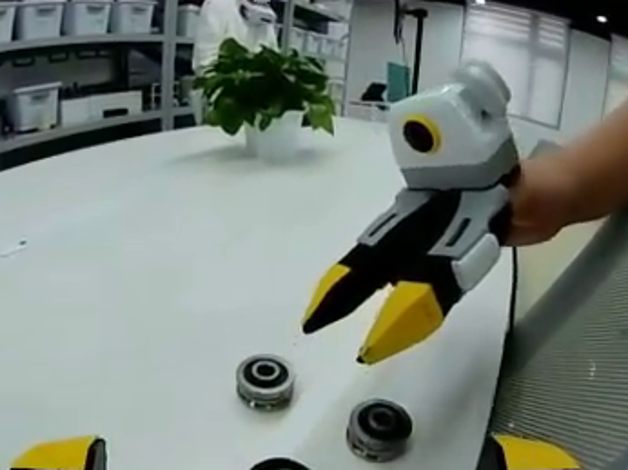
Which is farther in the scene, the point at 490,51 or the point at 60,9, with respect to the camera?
the point at 490,51

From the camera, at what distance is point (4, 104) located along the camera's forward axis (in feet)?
5.67

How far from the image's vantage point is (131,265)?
40.9cm

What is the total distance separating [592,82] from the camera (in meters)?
4.03

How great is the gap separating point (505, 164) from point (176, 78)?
2993 millimetres

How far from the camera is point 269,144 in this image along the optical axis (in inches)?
37.08

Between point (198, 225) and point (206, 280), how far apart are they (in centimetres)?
15.4

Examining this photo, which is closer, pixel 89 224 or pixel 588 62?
pixel 89 224

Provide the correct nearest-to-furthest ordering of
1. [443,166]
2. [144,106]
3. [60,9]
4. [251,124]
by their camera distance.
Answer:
[443,166]
[251,124]
[60,9]
[144,106]

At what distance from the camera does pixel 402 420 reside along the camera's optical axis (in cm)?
22.4

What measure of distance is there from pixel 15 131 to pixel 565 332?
8.509ft

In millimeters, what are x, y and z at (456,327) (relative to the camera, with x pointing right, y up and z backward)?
(142, -90, -356)

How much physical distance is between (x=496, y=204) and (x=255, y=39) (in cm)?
170.5

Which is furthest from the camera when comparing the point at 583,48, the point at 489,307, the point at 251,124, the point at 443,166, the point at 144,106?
the point at 583,48

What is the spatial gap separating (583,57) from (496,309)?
5751 mm

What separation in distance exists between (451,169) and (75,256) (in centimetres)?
43.4

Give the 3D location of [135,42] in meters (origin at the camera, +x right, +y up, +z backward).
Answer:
(-1.163, 1.297, -2.117)

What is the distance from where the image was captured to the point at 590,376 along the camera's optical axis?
21.4 centimetres

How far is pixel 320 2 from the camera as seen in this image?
3.97 meters

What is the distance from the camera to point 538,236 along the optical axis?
10.15 inches

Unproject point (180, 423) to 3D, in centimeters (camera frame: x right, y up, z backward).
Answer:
(-8.9, -12.4, -22.3)

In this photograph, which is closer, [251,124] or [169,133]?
[251,124]

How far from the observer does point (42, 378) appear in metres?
0.23
